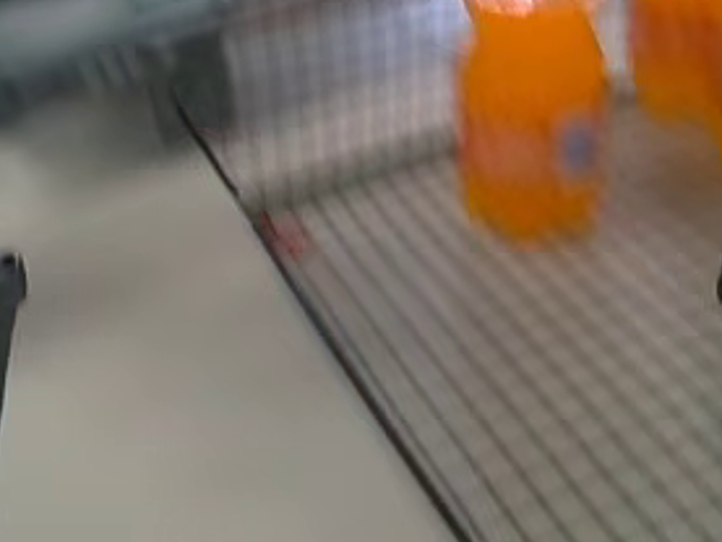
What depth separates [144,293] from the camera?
449mm

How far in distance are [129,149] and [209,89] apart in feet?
0.179

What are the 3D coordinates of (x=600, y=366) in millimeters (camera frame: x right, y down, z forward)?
(89, 35, 395)

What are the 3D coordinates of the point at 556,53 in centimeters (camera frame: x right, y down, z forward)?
(7.4, -8.3, 39.3)

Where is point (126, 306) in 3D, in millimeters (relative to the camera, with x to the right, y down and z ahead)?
(-101, 15, 442)

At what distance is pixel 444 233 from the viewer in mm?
465

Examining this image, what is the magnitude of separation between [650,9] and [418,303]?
18.4 centimetres

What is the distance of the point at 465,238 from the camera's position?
1.510 feet

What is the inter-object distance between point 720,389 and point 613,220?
10.4 centimetres

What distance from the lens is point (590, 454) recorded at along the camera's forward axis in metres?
0.363

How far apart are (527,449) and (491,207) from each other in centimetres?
12.2

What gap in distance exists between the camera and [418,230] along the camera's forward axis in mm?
468

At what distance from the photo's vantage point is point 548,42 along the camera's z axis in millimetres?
391

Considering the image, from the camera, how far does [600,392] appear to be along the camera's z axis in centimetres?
38.4

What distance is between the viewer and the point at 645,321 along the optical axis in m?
0.410

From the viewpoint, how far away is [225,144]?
21.38 inches
